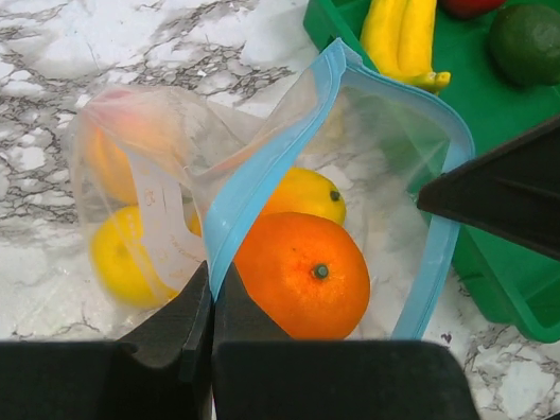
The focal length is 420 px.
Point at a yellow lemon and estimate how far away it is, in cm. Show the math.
Pixel: (136, 289)
Edge pixels: (108, 220), (148, 308)
Span in pixels = √((148 - 108)² + (308 - 220)²) = 97 px
True span ≈ 6.6 cm
Distance = focal length · true span / span in pixels = 420 · 6.6 / 97 = 28.6 cm
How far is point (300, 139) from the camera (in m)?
0.13
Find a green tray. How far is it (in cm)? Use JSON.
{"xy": [494, 275], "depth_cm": 31.8}
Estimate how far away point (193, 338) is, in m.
0.08
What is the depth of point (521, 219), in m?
0.18
